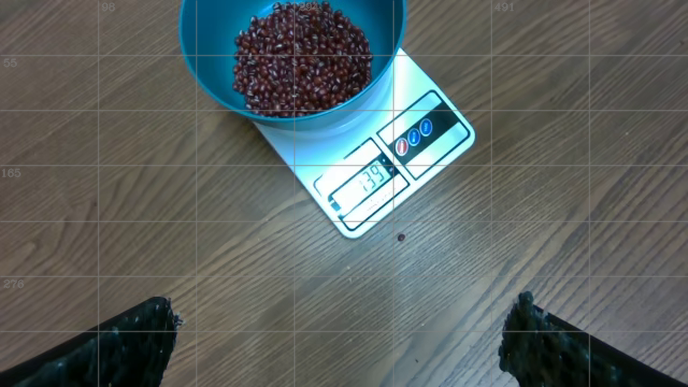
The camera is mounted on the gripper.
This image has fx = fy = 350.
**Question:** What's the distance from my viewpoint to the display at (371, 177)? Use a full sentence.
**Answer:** The distance from the camera to the display at (371, 177) comes out to 30.9 centimeters.

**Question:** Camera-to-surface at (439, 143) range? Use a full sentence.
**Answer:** From the viewpoint of this photo, the surface at (439, 143) is 31.3 centimeters away.

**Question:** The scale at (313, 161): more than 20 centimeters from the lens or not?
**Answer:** yes

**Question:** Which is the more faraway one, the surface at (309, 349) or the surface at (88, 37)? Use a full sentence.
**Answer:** Measured from the camera, the farther of the surface at (309, 349) and the surface at (88, 37) is the surface at (88, 37).

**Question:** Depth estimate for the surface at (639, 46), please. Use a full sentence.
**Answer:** Judging by eye, the surface at (639, 46) is 33.8 centimeters from the camera.

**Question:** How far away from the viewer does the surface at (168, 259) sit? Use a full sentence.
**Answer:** The distance from the camera to the surface at (168, 259) comes out to 32.2 centimeters.

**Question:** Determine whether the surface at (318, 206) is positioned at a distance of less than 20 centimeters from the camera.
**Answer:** no

